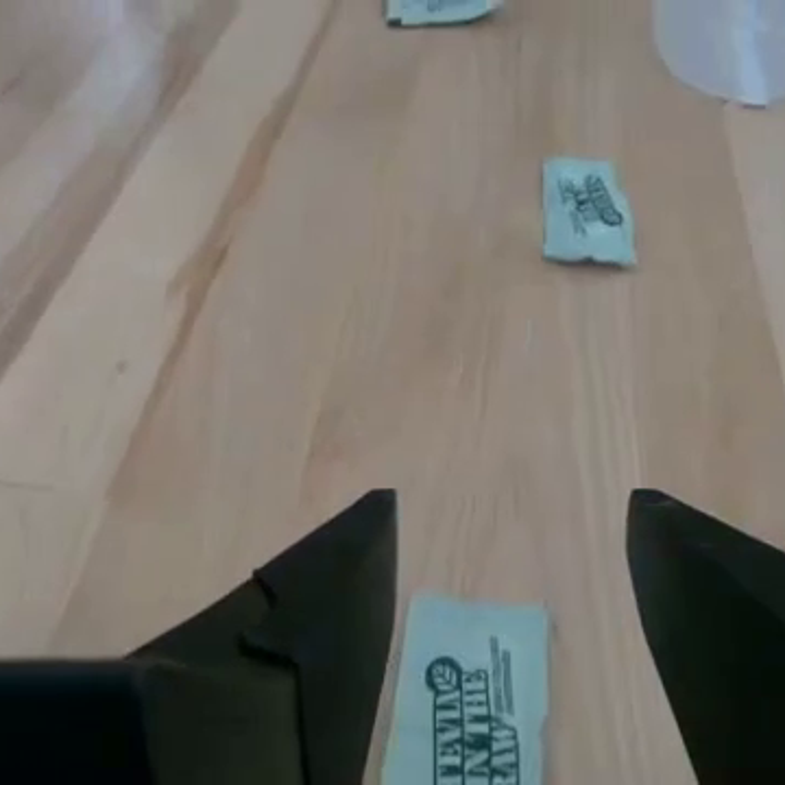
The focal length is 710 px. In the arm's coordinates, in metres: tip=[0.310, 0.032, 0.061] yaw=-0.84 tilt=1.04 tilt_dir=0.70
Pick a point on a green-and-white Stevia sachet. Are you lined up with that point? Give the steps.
Green-and-white Stevia sachet: at (474, 666)
Going straight down, the gripper lands at: (466, 678)
Offset right in the picture ≈ 0.002 m
Offset up in the picture ≈ 0.002 m
Picture right, in the arm's axes = (cos(yaw), sin(yaw)) = (cos(-0.84), sin(-0.84)) = (0.667, -0.745)
Picture up, in the arm's axes = (-sin(yaw), cos(yaw)) = (0.745, 0.667)
Move = offset right * picture right + offset up * picture up = 0.002 * (0.667, -0.745) + 0.002 * (0.745, 0.667) = (0.003, 0.000) m
New position = tip + move = (0.310, 0.032) + (0.003, 0.000) = (0.313, 0.032) m
Length of the move = sqrt(0.003^2 + 0.000^2) = 0.003 m
Lined up (within 0.02 m)? 0.003 < 0.02, so yes
